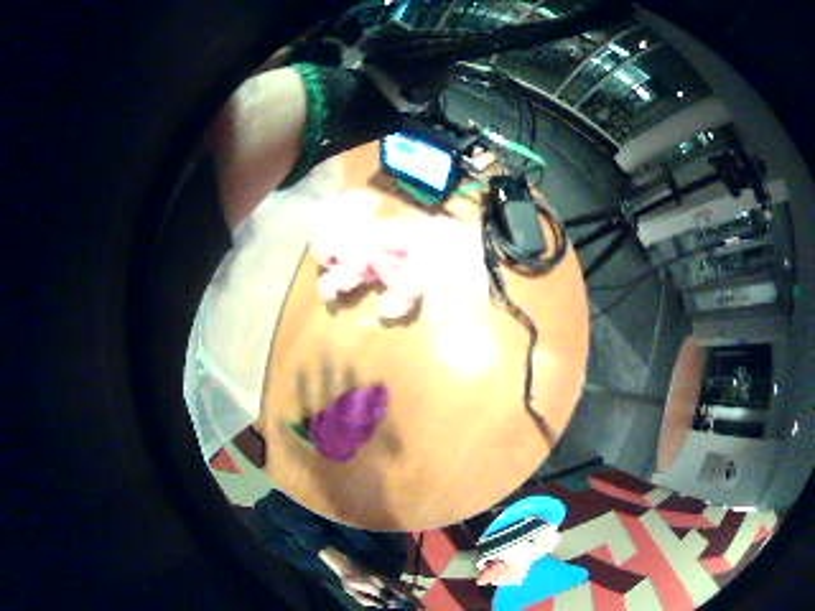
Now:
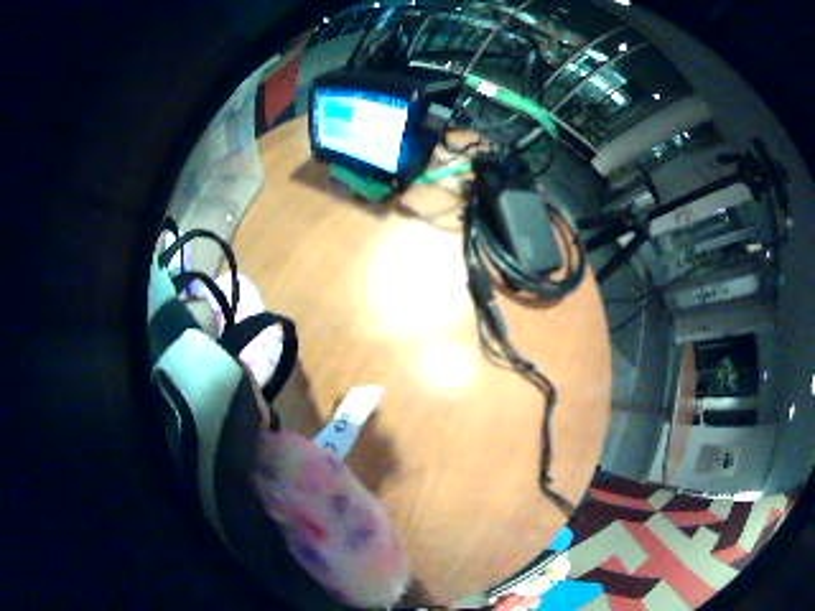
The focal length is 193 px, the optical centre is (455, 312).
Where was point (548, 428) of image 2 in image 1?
[531, 356]
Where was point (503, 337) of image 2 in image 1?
[502, 289]
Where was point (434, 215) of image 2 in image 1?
[465, 217]
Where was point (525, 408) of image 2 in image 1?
[516, 341]
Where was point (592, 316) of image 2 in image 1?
[572, 288]
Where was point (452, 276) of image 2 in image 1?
[474, 256]
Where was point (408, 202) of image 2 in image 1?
[450, 208]
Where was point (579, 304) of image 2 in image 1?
[563, 278]
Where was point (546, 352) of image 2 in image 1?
[534, 307]
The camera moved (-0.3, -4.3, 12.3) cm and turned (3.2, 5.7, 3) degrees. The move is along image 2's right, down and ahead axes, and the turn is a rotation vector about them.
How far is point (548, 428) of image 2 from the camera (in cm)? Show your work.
In image 1: (531, 356)
Lens distortion: too large to triangulate
Depth ≈ 18.5 cm
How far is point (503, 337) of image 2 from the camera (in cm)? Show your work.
In image 1: (502, 289)
Lens distortion: small
Without the rotation = (502, 289) rotated by (-3.2, -5.7, -3) degrees = (481, 298)
Shift in y = 298 − 337 = -39 px
Pixels from centre = 298 − 312 = -14 px
Depth = (focal length × move down − pixels from centre × move ahead) ÷ shift = (193 × (-4.3) − (-14) × 12.3) ÷ (-39) = (-829.9 − (-172.2)) ÷ (-39) = -657.7 ÷ (-39) = 16.9 cm
